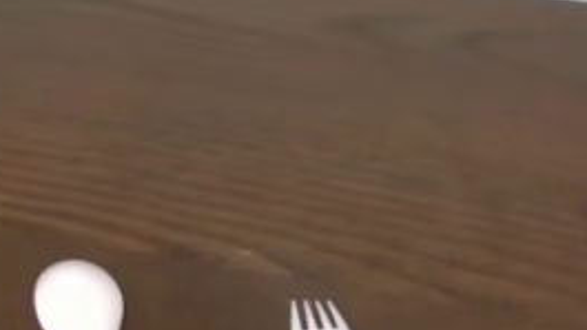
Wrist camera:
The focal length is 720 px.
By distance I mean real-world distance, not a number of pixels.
Operator: Estimate the distance that separates the spot at (565, 293) and the spot at (158, 242).
Robot: 18.8 centimetres
Operator: How far away from the viewer does the spot at (565, 293) sit?
Robot: 33.5 centimetres
Operator: Of the spot at (523, 109) and the spot at (158, 242), which has the smaller depth?
Robot: The spot at (158, 242)
Operator: Which of these two is further from the camera: the spot at (464, 142), the spot at (322, 220)?
Robot: The spot at (464, 142)
Operator: What's the depth of the spot at (399, 320) in this frame?
Robot: 31.5 centimetres
Operator: Can you tell how far the spot at (29, 266) is from the camera?
Robot: 32.3 centimetres
